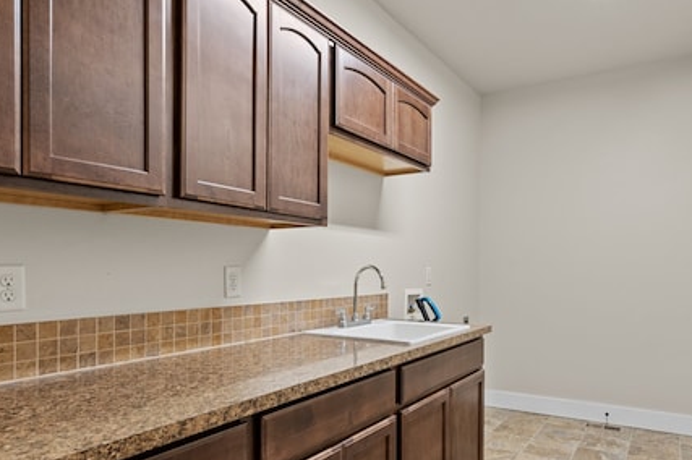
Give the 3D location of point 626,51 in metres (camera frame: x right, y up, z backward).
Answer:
(1.99, 1.26, -3.43)

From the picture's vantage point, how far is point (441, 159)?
373cm

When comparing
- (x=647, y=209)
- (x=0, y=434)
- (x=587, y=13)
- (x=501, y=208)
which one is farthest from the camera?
(x=501, y=208)

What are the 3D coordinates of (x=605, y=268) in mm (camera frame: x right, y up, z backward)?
(2020, -294, -3690)

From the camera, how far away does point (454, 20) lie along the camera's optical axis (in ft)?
10.5

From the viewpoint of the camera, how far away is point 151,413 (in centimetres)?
110

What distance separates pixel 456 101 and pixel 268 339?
264 centimetres

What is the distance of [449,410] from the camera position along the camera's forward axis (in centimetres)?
217

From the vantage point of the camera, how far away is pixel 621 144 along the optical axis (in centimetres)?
368

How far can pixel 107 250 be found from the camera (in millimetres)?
1682

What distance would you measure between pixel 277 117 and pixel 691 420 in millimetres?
3522

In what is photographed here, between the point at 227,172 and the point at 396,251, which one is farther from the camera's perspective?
the point at 396,251

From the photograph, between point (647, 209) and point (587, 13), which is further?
point (647, 209)

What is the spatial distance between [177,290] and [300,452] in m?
0.80

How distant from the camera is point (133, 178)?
1.42 meters

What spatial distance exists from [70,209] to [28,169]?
402 mm

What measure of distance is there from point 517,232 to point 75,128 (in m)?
3.52

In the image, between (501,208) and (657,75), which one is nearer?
(657,75)

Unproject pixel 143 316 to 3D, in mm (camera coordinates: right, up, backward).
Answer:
(-663, -293, -1745)

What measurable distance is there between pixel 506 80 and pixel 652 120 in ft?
3.81

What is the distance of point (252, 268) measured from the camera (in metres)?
2.17

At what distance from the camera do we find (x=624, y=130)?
3673 mm

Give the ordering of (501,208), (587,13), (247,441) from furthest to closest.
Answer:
(501,208), (587,13), (247,441)
